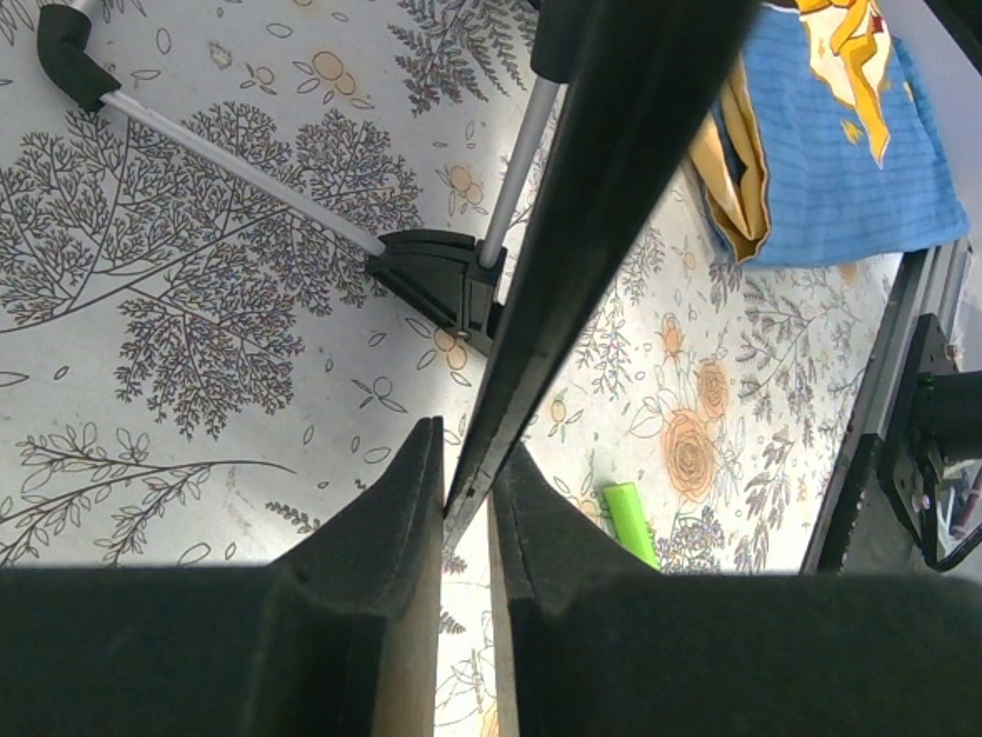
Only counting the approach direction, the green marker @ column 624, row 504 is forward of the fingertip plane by 5.0 cm.
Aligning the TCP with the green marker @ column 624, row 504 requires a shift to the right.
